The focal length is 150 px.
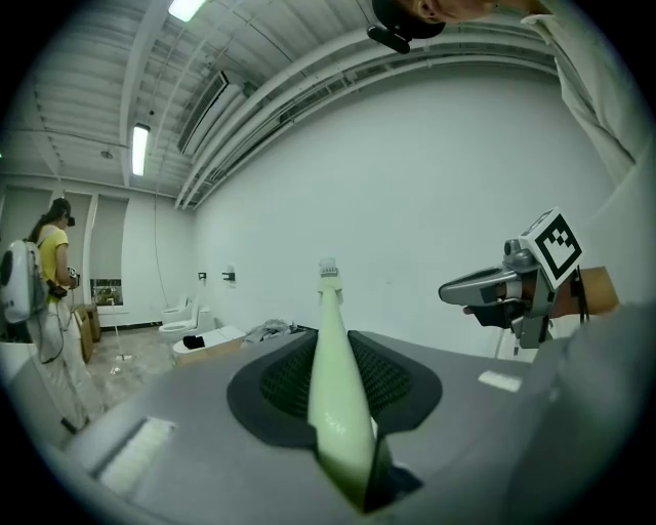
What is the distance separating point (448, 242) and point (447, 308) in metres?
0.316

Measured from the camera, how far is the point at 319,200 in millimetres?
1014

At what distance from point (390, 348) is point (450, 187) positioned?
34.92 inches

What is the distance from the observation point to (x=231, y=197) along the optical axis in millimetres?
1696

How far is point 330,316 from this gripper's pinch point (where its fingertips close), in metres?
0.015

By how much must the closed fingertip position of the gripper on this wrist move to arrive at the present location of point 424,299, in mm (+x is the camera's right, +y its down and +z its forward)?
(457, 145, 575)

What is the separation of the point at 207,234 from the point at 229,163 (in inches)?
45.03

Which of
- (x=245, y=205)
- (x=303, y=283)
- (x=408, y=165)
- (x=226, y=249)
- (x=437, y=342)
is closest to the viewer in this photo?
(x=437, y=342)

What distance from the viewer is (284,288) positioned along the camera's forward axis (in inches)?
45.54

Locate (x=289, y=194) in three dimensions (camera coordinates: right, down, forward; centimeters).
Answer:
(-32.6, -52.1, 116.0)

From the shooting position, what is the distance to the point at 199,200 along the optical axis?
2410mm

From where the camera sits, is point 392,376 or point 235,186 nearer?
point 392,376

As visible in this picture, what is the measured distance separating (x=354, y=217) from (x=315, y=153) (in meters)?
0.649

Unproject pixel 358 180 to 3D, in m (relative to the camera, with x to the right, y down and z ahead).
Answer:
(0.168, -0.478, 0.874)

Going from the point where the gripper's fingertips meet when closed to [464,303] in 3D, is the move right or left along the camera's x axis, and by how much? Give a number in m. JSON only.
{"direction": "right", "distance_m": 0.173}

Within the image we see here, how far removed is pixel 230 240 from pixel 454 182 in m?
2.083

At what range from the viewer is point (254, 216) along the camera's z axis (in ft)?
4.567

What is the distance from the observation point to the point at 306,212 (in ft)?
3.489

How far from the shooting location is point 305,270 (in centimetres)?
105.3

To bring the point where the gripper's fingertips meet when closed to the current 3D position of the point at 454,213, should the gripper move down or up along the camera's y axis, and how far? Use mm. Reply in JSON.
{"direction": "up", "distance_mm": 276}

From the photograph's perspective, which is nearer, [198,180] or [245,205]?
[245,205]

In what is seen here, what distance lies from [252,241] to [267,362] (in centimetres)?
152.4

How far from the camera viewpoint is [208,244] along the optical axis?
2.021 m

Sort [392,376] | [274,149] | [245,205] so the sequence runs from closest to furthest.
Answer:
[392,376]
[274,149]
[245,205]

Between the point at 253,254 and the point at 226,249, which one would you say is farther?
the point at 226,249

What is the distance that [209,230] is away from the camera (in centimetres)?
202.6

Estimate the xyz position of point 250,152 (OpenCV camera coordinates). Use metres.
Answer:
(-0.908, -1.224, 1.444)
